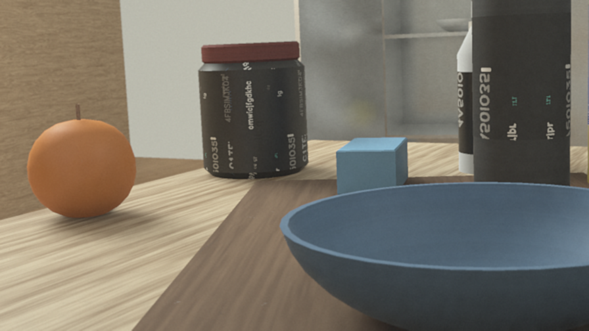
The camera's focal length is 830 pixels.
I want to know how far the jar located at (253, 110) is from the camera. Give it in inches.

25.1 inches

Distance from camera: which is greater, the bowl located at (451, 240) or the block located at (371, 164)?

The block

How far does the camera sit from the spot at (298, 96), in inches?

25.9 inches

For this image, is the camera closer to the spot at (328, 224) or not, when compared with the spot at (445, 54)? Write 1 for yes and 0 for no.

1

